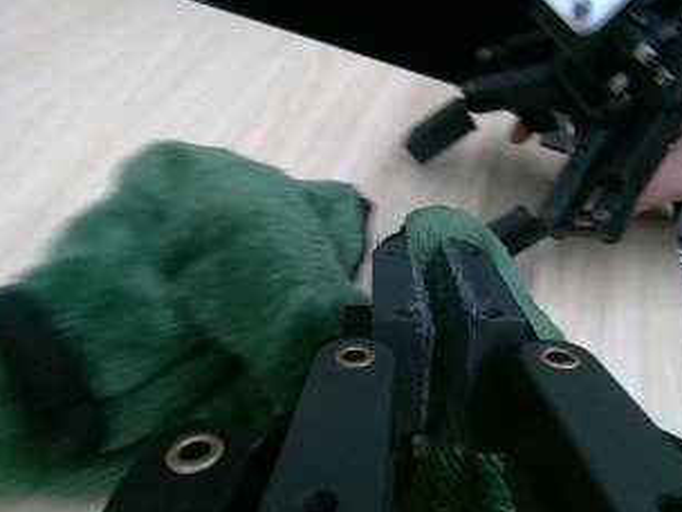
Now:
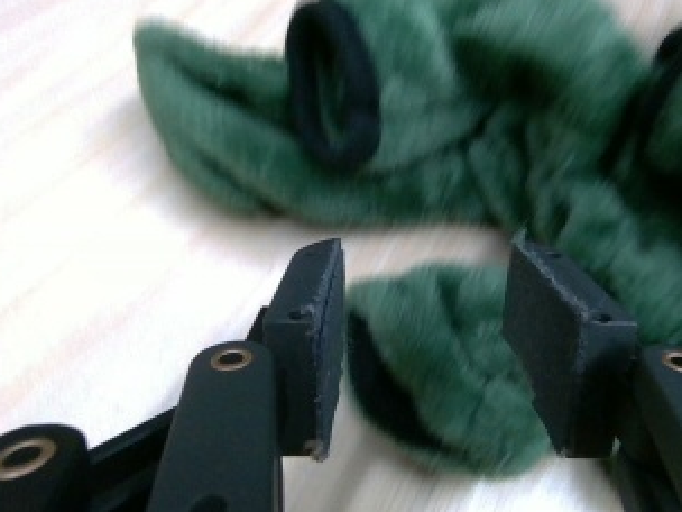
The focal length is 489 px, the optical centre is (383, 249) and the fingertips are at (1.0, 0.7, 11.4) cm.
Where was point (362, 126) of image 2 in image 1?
[81, 418]
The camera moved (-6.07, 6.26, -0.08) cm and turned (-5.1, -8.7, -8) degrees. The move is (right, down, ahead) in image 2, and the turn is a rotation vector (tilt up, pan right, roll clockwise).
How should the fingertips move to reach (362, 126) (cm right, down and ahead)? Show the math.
In image 1: (81, 418)
Lens distortion: small
Corrected for the turn = (81, 418) rotated by (5.1, 8.7, 8) degrees = (165, 326)
Parallax in y = 326 − 126 = 200 px
Pixels from centre = 326 − 249 = 77 px
Depth = (focal length × move down − pixels from centre × move ahead) / parallax = (489 × 6.26 − 77 × (-0.08)) / 200 = (3061.14 − (-6.16)) / 200 = 3067.3 / 200 = 15.3 cm
Right of the camera = (x − centre x) × depth / focal length = (362 − 383) × 15.3 / 489 = -0.7 cm
Down from the camera = (y − centre y) × depth / focal length = (126 − 249) × 15.3 / 489 = -3.8 cm
Offset = (right, down, depth) − fingertips = (-0.7, -3.8, 15.3) − (1.0, 0.7, 11.4) = (-1.7, -4.5, 3.9) cm
If I closed now, would that point be between the fingertips? no
